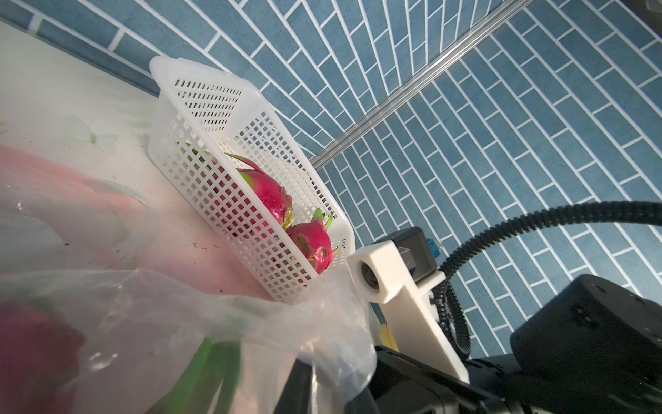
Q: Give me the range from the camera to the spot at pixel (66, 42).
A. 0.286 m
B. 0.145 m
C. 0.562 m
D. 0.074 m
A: A
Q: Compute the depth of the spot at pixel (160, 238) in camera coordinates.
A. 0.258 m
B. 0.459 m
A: A
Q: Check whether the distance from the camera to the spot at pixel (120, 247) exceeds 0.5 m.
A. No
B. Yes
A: A
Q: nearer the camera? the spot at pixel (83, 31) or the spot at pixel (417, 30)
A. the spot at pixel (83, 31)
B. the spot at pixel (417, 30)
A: A
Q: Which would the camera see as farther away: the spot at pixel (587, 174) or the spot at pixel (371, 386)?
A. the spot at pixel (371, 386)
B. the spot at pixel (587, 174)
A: B
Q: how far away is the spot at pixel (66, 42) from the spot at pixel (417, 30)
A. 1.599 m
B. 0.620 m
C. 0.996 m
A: B
